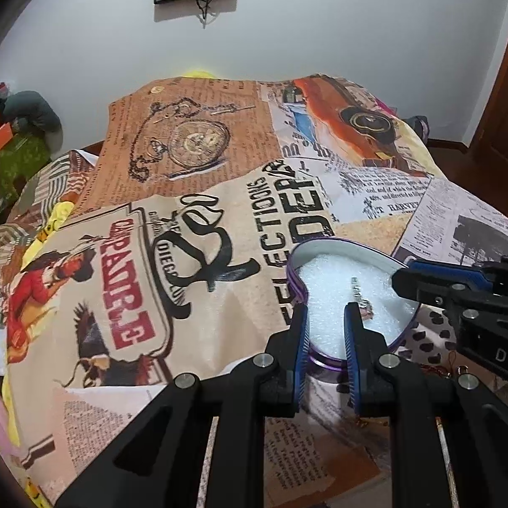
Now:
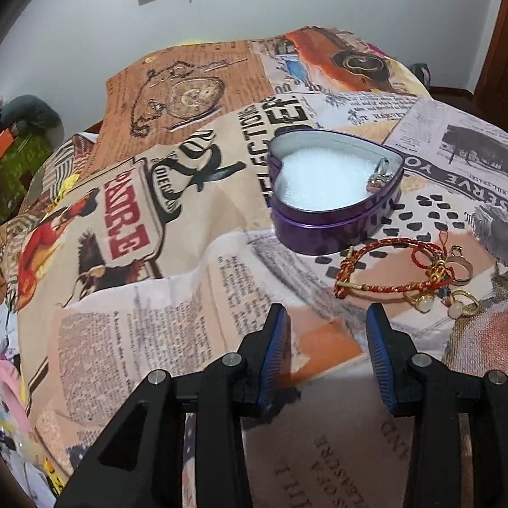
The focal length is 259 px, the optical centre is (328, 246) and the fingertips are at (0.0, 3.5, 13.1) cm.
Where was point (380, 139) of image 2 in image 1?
[396, 238]
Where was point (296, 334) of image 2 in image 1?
[323, 459]
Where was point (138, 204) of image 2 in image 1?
[140, 286]
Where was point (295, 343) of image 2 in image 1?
[322, 466]
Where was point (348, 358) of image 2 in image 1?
[368, 478]
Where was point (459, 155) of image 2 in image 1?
[468, 255]
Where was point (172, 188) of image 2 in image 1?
[176, 271]
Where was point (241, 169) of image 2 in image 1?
[256, 273]
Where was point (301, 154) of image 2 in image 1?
[322, 267]
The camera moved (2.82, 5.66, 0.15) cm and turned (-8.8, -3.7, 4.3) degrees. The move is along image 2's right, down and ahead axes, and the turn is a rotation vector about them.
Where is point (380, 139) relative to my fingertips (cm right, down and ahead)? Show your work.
Same point in image 1: (396, 238)
Lens distortion: too large to triangulate
Estimated depth ≈ 24.3 cm
Right of the camera ≈ 5.3 cm
Down from the camera ≈ -10.9 cm
From the fingertips = (right, down, depth) - fingertips = (5.3, -10.9, 24.3) - (0.0, 3.5, 13.1) = (5.3, -14.4, 11.2) cm
Between the fingers? no
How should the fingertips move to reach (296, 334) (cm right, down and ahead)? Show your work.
Same point in image 1: (323, 459)
Lens distortion: too large to triangulate
Estimated depth ≈ 12.1 cm
Right of the camera ≈ -1.6 cm
Down from the camera ≈ 4.3 cm
From the fingertips = (right, down, depth) - fingertips = (-1.6, 4.3, 12.1) - (0.0, 3.5, 13.1) = (-1.6, 0.8, -1.0) cm
Between the fingers? yes
